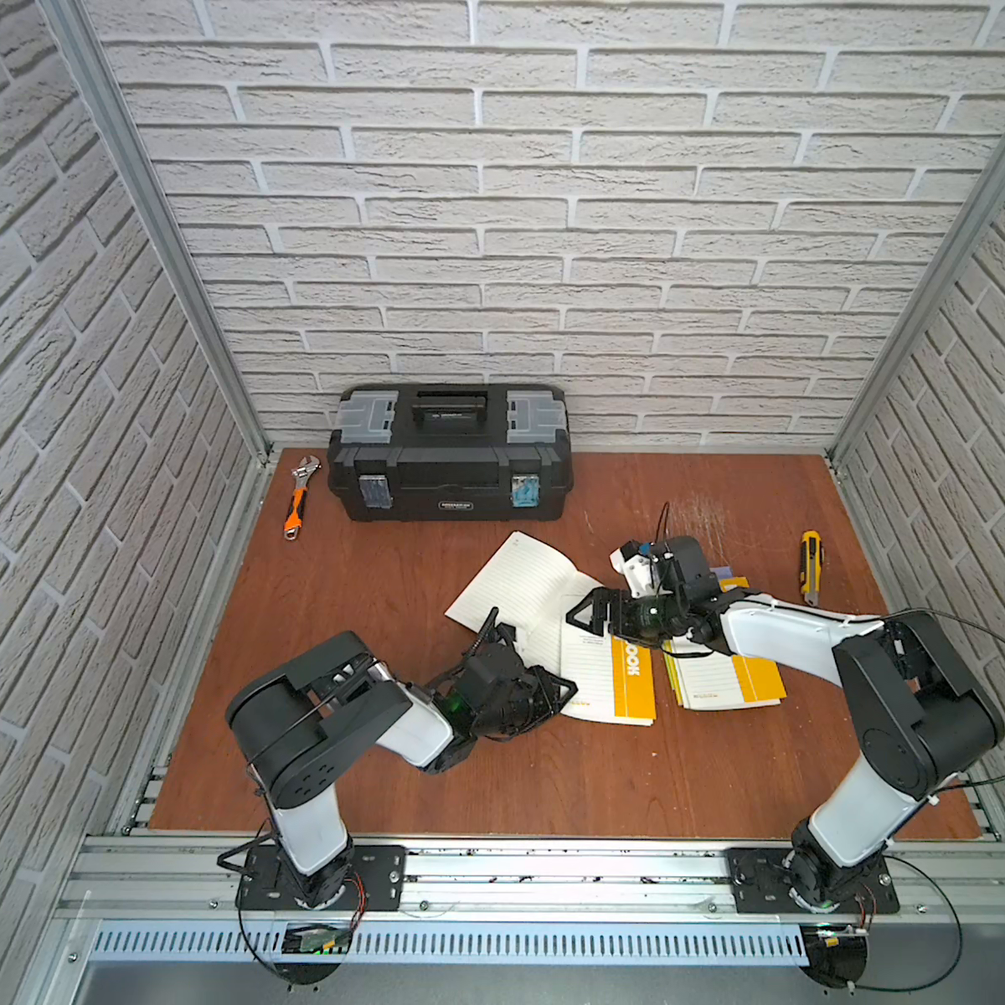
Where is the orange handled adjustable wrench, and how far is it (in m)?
(295, 513), 1.109 m
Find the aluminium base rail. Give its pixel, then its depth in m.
(482, 923), 0.731 m
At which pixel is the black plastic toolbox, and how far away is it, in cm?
(398, 451), 98.0 cm
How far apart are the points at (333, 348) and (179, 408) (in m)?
0.273
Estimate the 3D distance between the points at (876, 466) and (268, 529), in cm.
114.3
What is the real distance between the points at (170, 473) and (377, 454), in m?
0.321
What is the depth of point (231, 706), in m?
0.493
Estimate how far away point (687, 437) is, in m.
1.256
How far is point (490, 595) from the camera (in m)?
1.002
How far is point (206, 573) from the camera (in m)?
1.079
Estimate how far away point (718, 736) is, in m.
0.877
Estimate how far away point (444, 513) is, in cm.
107.1
